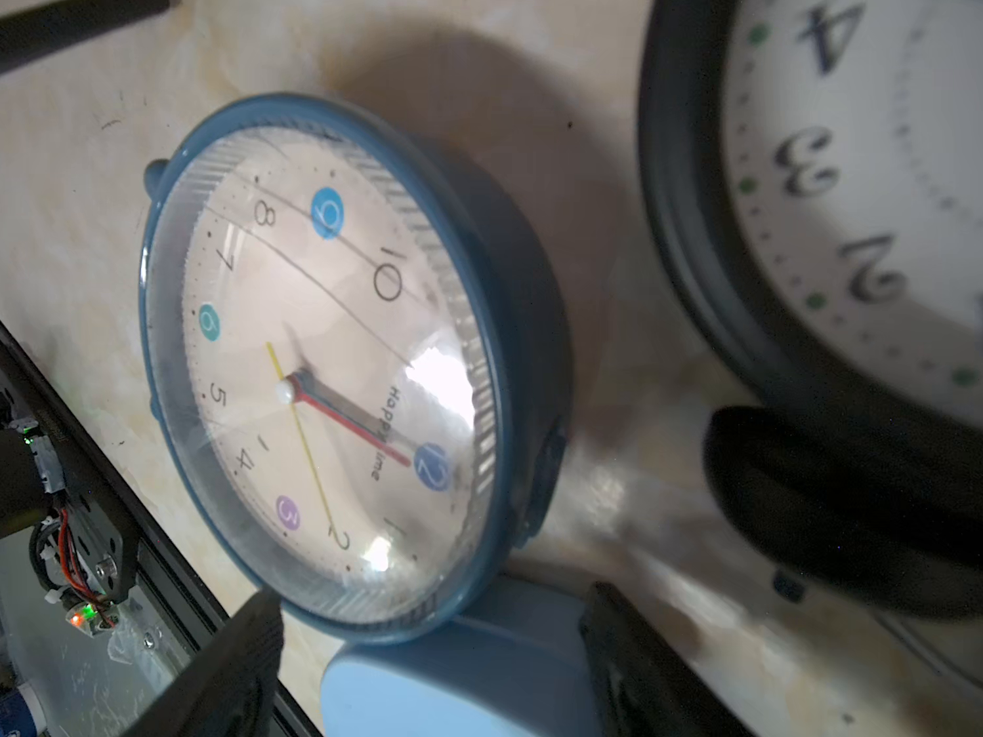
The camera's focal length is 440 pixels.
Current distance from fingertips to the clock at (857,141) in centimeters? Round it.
10
